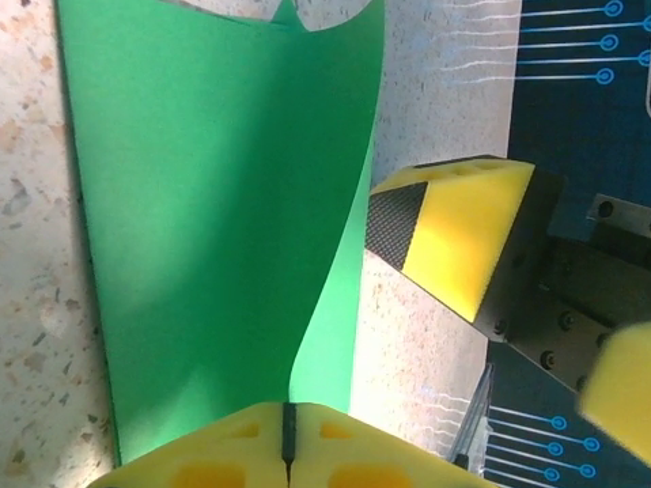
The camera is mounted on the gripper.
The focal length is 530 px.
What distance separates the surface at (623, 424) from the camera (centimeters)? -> approximately 8 cm
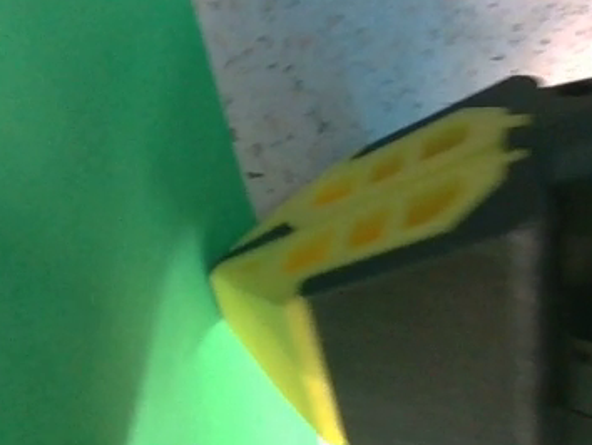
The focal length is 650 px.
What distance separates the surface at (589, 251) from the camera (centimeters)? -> approximately 9 cm
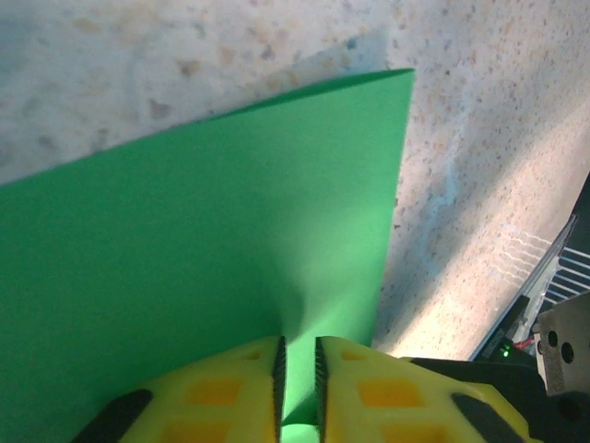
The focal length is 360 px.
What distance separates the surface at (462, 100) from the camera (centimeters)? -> approximately 12 cm
